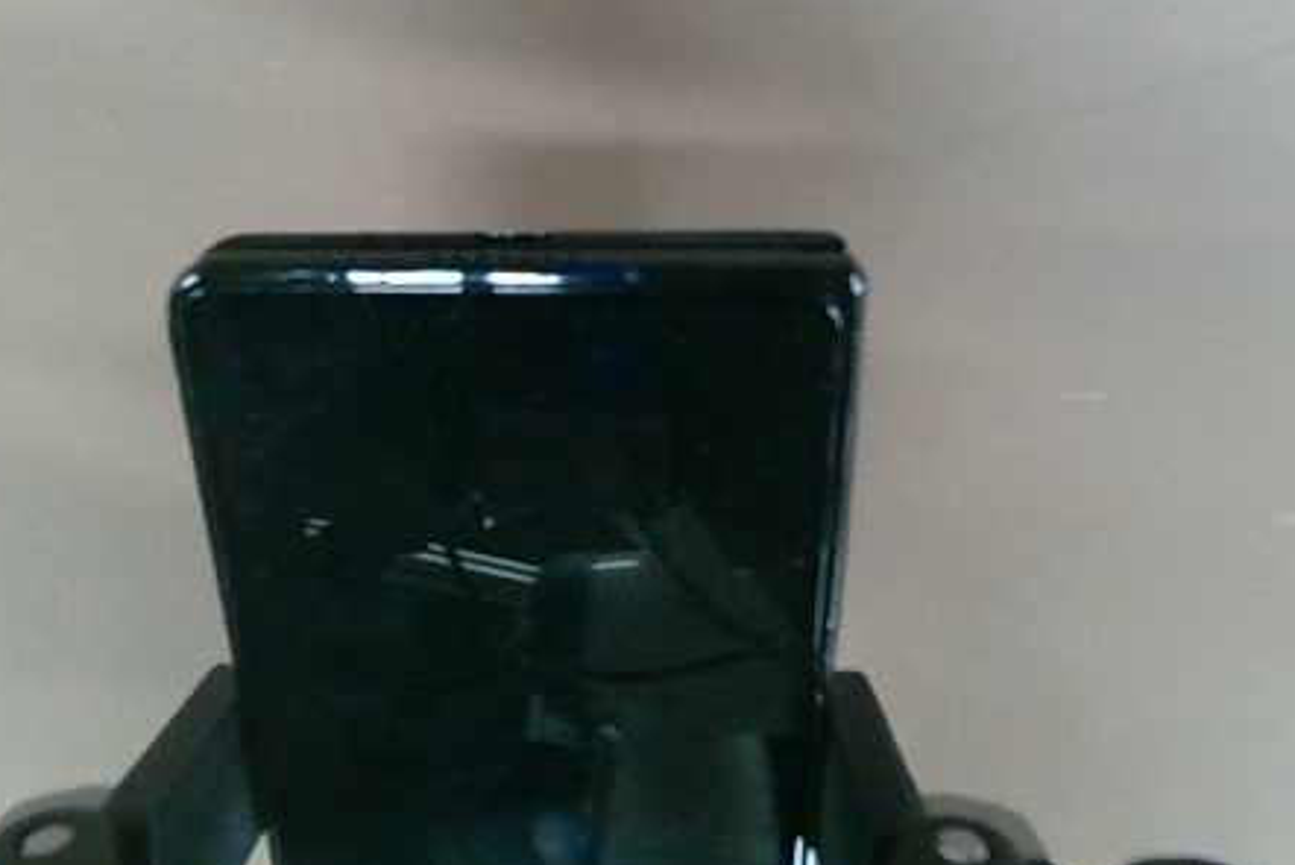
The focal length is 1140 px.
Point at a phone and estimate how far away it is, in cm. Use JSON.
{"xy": [520, 479], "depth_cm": 12.4}
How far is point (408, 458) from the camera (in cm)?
12.4
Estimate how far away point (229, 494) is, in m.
0.127
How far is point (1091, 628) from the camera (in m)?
0.251
